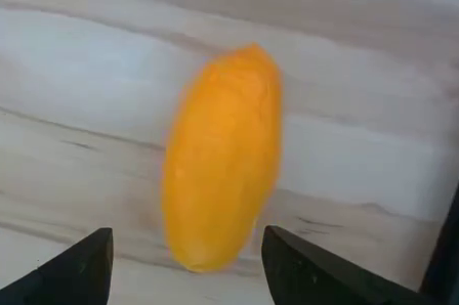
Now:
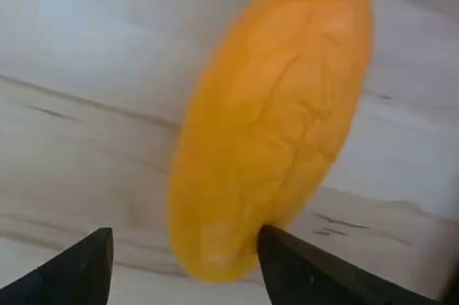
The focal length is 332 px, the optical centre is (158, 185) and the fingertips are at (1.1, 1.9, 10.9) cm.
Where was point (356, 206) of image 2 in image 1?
[330, 209]
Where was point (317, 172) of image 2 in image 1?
[261, 186]
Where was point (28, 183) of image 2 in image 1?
[65, 198]
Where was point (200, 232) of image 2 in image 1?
[183, 233]
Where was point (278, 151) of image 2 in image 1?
[228, 170]
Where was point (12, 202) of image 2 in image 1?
[54, 212]
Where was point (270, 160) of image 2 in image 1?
[224, 176]
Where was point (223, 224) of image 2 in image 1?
[199, 226]
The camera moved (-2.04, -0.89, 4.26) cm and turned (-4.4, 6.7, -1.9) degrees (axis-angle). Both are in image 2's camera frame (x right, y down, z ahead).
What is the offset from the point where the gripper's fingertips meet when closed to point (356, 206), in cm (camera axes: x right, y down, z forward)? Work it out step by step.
In image 1: (330, 209)
Lens distortion: small
Corrected for the turn = (330, 209) rotated by (4.4, -6.7, 1.9) degrees = (283, 188)
Shift in x = 283 - 356 = -73 px
Pixels from centre = 283 - 158 = 125 px
Depth = (focal length × move right - pixels from centre × move ahead) / shift = (332 × (-2.04) - 125 × 4.26) / (-73) = (-677.28 - 532.5) / (-73) = -1209.78 / (-73) = 16.6 cm
Right of the camera = (x - centre x) × depth / focal length = (356 - 158) × 16.6 / 332 = 9.9 cm
Down from the camera = (y - centre y) × depth / focal length = (206 - 185) × 16.6 / 332 = 1.1 cm
Offset = (right, down, depth) - fingertips = (9.9, 1.1, 16.6) - (1.1, 1.9, 10.9) = (8.8, -0.8, 5.7) cm
Between the fingers? no
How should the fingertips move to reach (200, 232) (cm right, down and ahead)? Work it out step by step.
In image 1: (183, 233)
Lens distortion: small
Corrected for the turn = (183, 233) rotated by (4.4, -6.7, 1.9) degrees = (143, 207)
Shift in x = 143 - 200 = -57 px
Pixels from centre = 143 - 158 = -15 px
Depth = (focal length × move right - pixels from centre × move ahead) / shift = (332 × (-2.04) - (-15) × 4.26) / (-57) = (-677.28 - (-63.9)) / (-57) = -613.38 / (-57) = 10.8 cm
Right of the camera = (x - centre x) × depth / focal length = (200 - 158) × 10.8 / 332 = 1.4 cm
Down from the camera = (y - centre y) × depth / focal length = (232 - 185) × 10.8 / 332 = 1.5 cm
Offset = (right, down, depth) - fingertips = (1.4, 1.5, 10.8) - (1.1, 1.9, 10.9) = (0.3, -0.4, -0.1) cm
Between the fingers? yes
